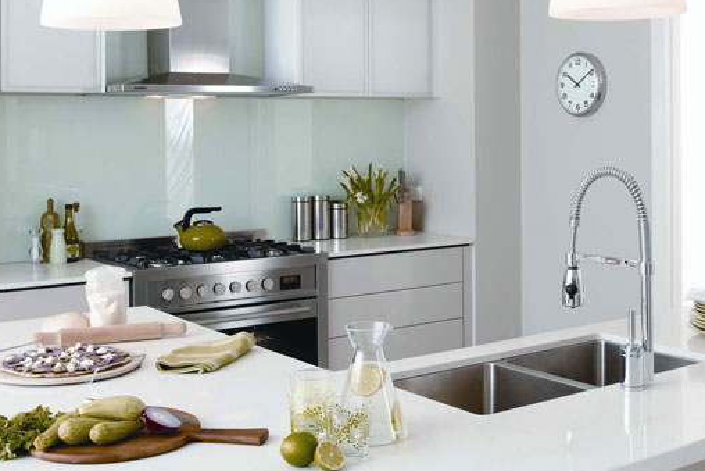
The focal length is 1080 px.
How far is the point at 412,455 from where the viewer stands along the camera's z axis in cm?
185

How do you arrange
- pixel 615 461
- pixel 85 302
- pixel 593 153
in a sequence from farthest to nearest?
pixel 593 153, pixel 85 302, pixel 615 461

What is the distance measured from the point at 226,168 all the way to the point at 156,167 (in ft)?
1.22

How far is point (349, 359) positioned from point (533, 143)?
1.55 metres

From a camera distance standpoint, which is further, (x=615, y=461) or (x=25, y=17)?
(x=25, y=17)

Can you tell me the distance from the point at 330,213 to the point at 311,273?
74 centimetres

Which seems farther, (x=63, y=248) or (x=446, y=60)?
(x=446, y=60)

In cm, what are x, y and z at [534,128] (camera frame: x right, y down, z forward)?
(96, -56, 565)

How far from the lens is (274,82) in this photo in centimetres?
533

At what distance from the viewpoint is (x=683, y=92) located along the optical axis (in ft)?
16.7

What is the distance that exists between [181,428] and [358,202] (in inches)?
152

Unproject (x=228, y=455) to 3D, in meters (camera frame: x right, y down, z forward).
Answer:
(-0.22, 0.38, 1.89)

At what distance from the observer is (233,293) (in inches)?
187

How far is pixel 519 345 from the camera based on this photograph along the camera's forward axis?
279 cm

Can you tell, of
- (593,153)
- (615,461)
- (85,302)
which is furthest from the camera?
(593,153)

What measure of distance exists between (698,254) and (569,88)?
3.48ft

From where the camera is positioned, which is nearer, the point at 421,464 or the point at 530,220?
the point at 421,464

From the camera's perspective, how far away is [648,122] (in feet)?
16.3

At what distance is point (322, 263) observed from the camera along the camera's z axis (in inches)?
197

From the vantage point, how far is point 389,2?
5.51 metres

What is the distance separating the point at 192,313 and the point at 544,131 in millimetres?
2114

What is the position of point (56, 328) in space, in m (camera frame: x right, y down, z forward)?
(-0.76, 0.24, 2.87)

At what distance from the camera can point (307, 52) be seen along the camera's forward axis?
17.2 ft
